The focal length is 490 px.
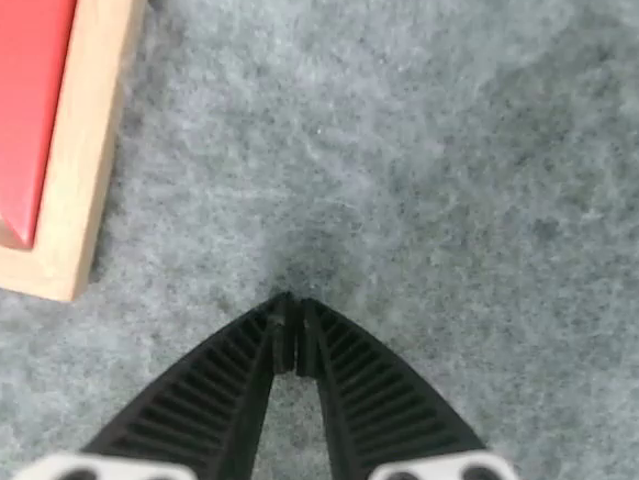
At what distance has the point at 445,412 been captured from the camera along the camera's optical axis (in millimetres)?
86

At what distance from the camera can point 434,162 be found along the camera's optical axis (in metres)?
0.110

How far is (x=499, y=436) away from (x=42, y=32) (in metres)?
0.138

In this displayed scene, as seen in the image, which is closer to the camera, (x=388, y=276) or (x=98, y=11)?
(x=98, y=11)

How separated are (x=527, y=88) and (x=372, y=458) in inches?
3.21

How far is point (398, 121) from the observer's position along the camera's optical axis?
0.108m

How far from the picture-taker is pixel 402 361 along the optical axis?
98 millimetres

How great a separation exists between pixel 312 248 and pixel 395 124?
0.034 m

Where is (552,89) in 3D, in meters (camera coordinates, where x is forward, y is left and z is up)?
(0.107, -0.051, 0.033)

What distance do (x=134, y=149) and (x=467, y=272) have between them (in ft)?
0.263

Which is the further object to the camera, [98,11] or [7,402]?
[7,402]

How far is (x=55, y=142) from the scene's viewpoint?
0.326ft

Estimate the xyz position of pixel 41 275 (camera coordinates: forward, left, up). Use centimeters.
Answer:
(10.6, 5.9, -0.7)

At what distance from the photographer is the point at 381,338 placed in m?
0.121

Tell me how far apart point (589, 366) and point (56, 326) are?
5.09 inches

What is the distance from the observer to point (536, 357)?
0.403 feet

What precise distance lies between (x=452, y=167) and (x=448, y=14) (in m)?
0.032

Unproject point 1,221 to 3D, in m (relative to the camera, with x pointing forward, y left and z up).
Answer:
(0.110, 0.069, 0.004)

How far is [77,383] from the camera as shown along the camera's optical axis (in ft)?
0.398

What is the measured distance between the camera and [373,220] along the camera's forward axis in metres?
0.113
